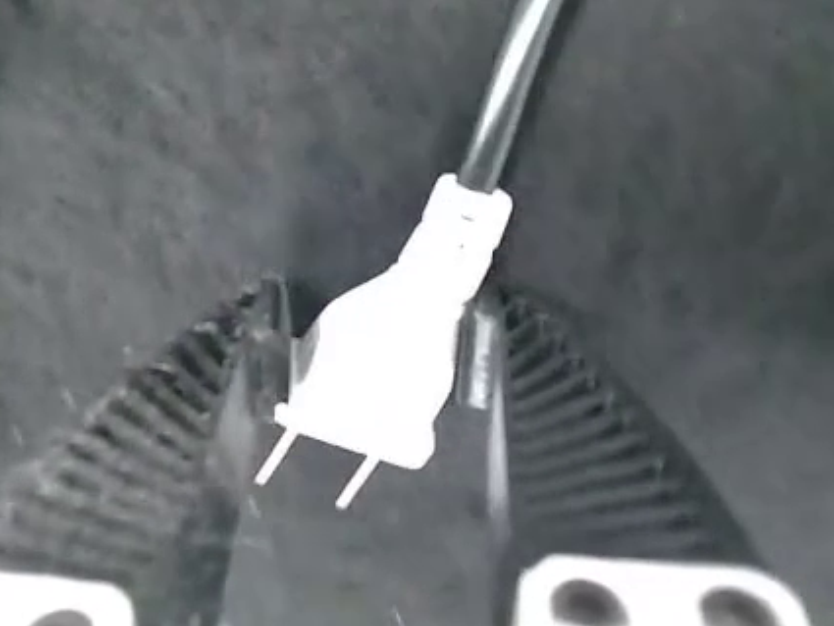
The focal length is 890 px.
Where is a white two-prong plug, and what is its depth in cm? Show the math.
Position in the image: (373, 385)
Edge pixels: (320, 317), (454, 361)
Size in the image = sqrt((454 - 320)**2 + (361 - 317)**2) = 141 px
Physical size ~ 1.8 cm
Depth = focal length * physical size / size in the image = 890 * 1.8 / 141 = 11.4 cm
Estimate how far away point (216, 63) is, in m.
0.11
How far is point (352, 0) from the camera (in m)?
0.10
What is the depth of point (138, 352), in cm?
12.5
